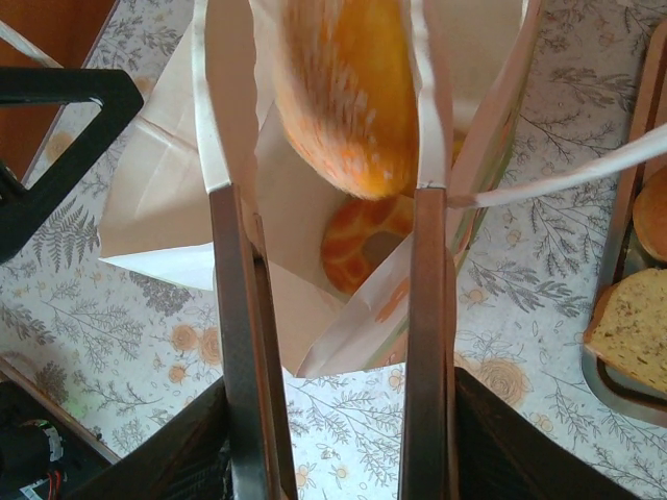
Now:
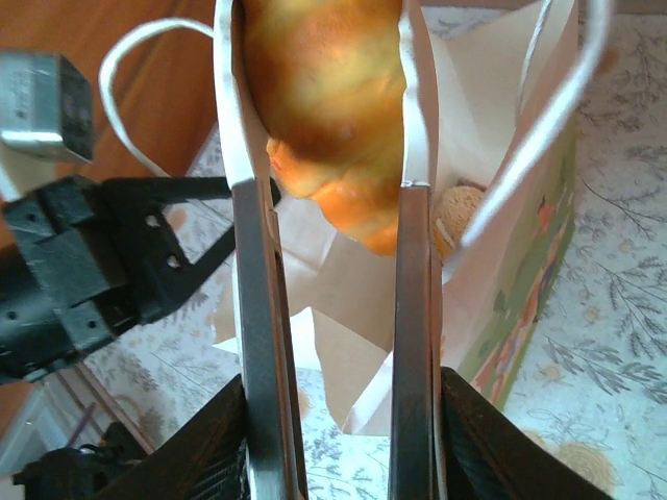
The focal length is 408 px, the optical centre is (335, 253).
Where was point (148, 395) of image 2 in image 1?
[44, 348]
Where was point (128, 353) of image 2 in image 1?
[14, 304]
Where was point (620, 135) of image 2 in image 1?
[547, 56]
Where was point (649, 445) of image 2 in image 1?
[557, 354]
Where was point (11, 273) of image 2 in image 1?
moved
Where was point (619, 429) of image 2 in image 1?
[533, 343]
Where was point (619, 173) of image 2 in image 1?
[544, 95]
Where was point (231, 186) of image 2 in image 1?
moved
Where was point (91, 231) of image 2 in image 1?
moved
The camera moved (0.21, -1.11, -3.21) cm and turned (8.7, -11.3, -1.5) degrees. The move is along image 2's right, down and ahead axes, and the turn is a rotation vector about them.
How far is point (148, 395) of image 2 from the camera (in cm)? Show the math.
Same point in image 1: (44, 348)
Lens distortion: small
With the camera's turn undone = (44, 348) rotated by (-8.7, 11.3, 1.5) degrees = (139, 395)
Disparity in x = 139 - 148 = -9 px, too small to triangulate
Depth ~ 56.5 cm
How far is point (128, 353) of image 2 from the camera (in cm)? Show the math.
Same point in image 1: (14, 304)
Lens distortion: small
With the camera's turn undone = (14, 304) rotated by (-8.7, 11.3, 1.5) degrees = (120, 352)
Disparity in x = 120 - 128 = -8 px, too small to triangulate
Depth ~ 60.9 cm
